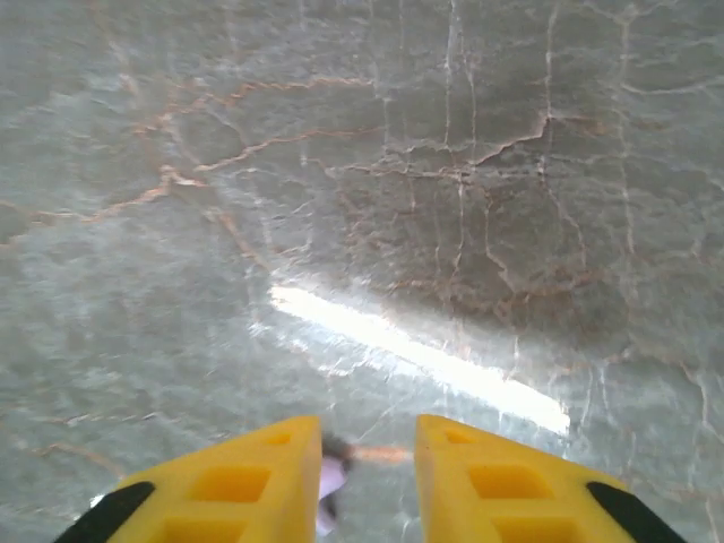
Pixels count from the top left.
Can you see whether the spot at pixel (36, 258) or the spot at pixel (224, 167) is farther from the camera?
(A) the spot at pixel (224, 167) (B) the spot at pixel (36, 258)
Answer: (B) the spot at pixel (36, 258)
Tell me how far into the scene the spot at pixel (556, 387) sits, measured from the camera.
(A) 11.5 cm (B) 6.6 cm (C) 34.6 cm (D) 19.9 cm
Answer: (A) 11.5 cm
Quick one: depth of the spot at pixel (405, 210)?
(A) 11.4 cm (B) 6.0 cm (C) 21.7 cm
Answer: (A) 11.4 cm
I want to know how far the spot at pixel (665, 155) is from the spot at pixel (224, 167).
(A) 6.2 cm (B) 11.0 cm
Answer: (B) 11.0 cm
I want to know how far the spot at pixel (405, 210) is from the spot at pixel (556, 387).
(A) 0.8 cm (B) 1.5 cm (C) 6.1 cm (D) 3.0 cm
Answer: (C) 6.1 cm
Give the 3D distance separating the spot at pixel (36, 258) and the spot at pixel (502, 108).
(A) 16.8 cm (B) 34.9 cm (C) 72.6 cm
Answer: (A) 16.8 cm
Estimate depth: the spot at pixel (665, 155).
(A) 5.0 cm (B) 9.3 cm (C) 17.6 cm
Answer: (B) 9.3 cm
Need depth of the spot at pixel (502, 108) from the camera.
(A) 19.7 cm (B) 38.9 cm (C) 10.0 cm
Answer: (C) 10.0 cm
